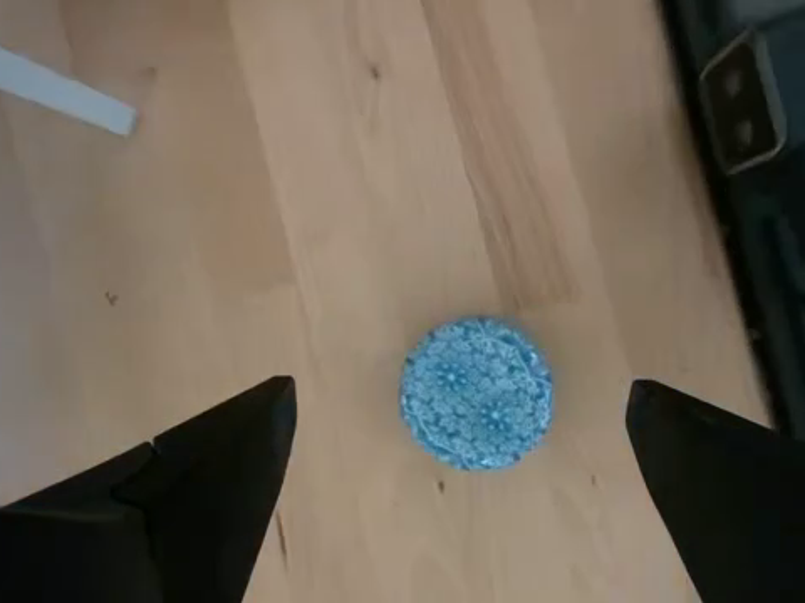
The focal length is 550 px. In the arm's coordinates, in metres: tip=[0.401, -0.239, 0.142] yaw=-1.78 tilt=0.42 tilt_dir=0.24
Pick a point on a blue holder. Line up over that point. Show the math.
Blue holder: at (478, 391)
Going straight down, the gripper lands at: (488, 363)
Error right in the image: about -0.004 m
Error up in the image: about -0.011 m
Image right, in the arm's axes = (cos(yaw), sin(yaw)) = (cos(-1.78), sin(-1.78)) = (-0.208, -0.978)
Image up, in the arm's axes = (-sin(yaw), cos(yaw)) = (0.978, -0.208)
Move = error right * image right + error up * image up = -0.004 * (-0.208, -0.978) + (-0.011) * (0.978, -0.208) = (-0.010, 0.006) m
Target = tip + move = (0.401, -0.239) + (-0.010, 0.006) = (0.391, -0.233) m
Distance to move = sqrt((-0.010)^2 + 0.006^2) = 0.012 m
Lined up to begin with (within 0.02 m)? 0.012 < 0.02, so yes
